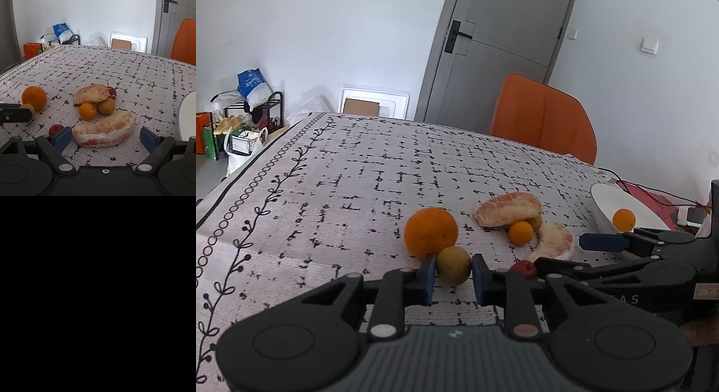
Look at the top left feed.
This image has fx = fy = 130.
Operator: How far is the longan located at (28,107) from where the picture was taken? In inches, please. Round it. Leave out the unit.
Robot: 7
Operator: what is distance of the big orange located at (34,98) to the camera
In inches, please. Round it. Leave out the unit.
Robot: 8
Operator: Estimate depth: the point at (55,16). In inches, please. Round it. Leave out the unit.
Robot: 68
Operator: How far is the point at (134,121) from where the picture was taken? In inches, please. Round it. Leave out the unit.
Robot: 7
Operator: Camera-to-brown round fruit located at (106,106) range? In inches, please. Round it. Leave out the unit.
Robot: 7
Operator: farther from camera: the point at (140,36) or the point at (75,27)?
Robot: point at (75,27)
Operator: What's the length of the vector from the longan located at (28,107) to the brown round fruit located at (106,106)? In inches, please. Round it. Leave out the unit.
Robot: 4
Operator: Which is nearer to us in this shot, the point at (93,121) or the point at (141,60)?
Robot: point at (93,121)
